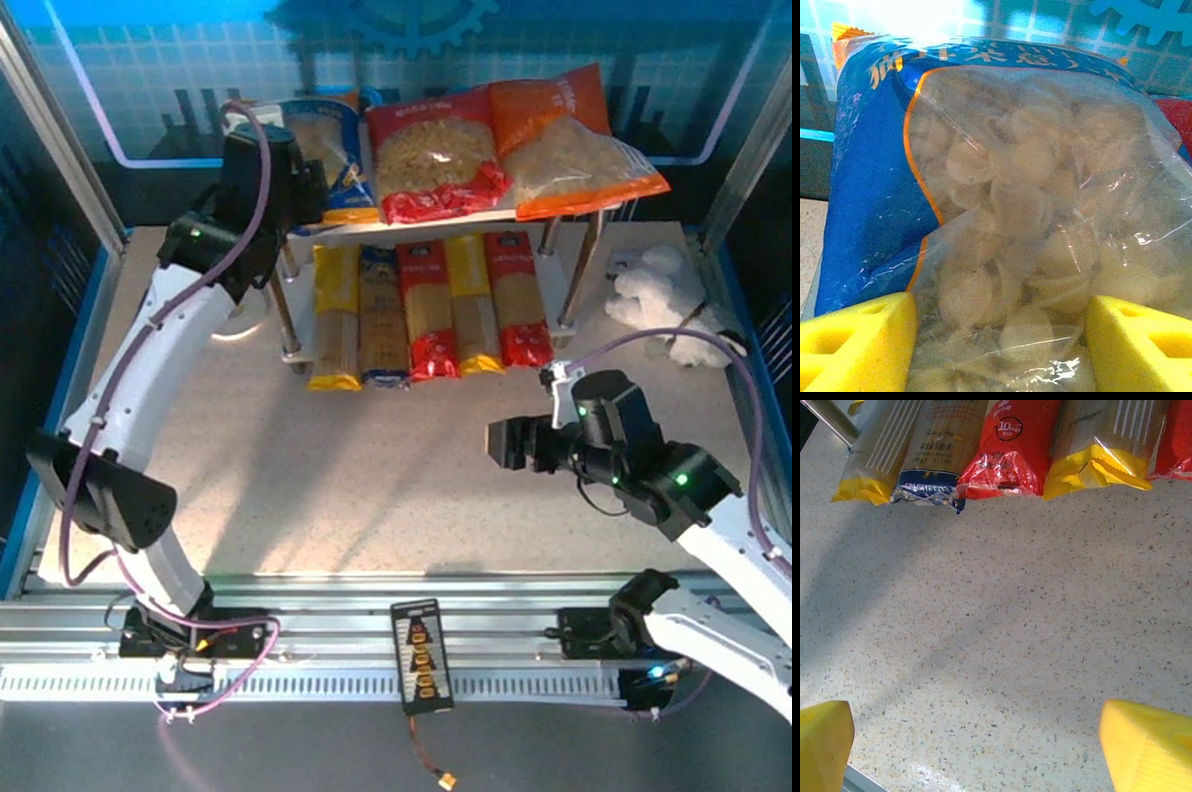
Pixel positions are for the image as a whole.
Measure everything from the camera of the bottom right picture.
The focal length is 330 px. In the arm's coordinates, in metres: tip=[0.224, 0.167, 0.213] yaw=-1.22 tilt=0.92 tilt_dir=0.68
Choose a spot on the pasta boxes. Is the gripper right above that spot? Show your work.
Pasta boxes: at (1015, 443)
Spot straight below the gripper: (1075, 724)
Error right in the image ≈ -0.003 m
Error up in the image ≈ 0.195 m
Image right, in the arm's axes = (cos(yaw), sin(yaw)) = (cos(-1.22), sin(-1.22)) = (0.344, -0.939)
Image up, in the arm's axes = (-sin(yaw), cos(yaw)) = (0.939, 0.344)
Move = error right * image right + error up * image up = -0.003 * (0.344, -0.939) + 0.195 * (0.939, 0.344) = (0.182, 0.070) m
Target = tip + move = (0.224, 0.167) + (0.182, 0.070) = (0.406, 0.237) m
Distance to move = sqrt(0.182^2 + 0.070^2) = 0.195 m
Lined up (within 0.02 m)? 0.195 >= 0.02, so no
